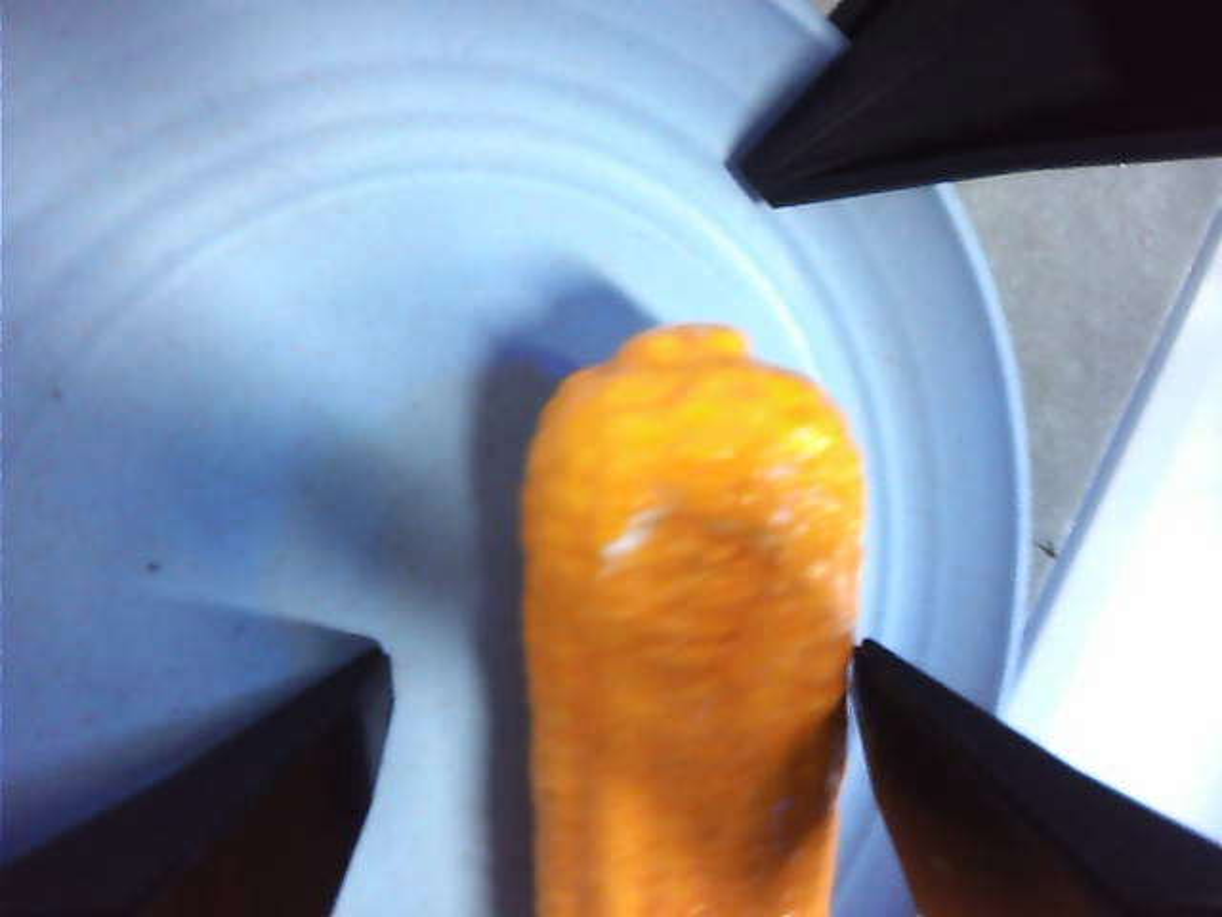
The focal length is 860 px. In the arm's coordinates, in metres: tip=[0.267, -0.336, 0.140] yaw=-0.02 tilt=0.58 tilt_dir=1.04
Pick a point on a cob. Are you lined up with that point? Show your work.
Cob: pixel (692, 612)
Going straight down, the gripper lands at: (632, 667)
Error right in the image ≈ 0.002 m
Error up in the image ≈ 0.008 m
Image right, in the arm's axes = (cos(yaw), sin(yaw)) = (cos(-0.02), sin(-0.02)) = (1.000, -0.020)
Image up, in the arm's axes = (-sin(yaw), cos(yaw)) = (0.020, 1.000)
Move = error right × image right + error up × image up = 0.002 × (1.000, -0.020) + 0.008 × (0.020, 1.000) = (0.002, 0.008) m
Target = tip + move = (0.267, -0.336) + (0.002, 0.008) = (0.269, -0.328) m
Length of the move = √(0.002² + 0.008²) = 0.008 m
Lined up (within 0.02 m)? 0.008 < 0.02, so yes
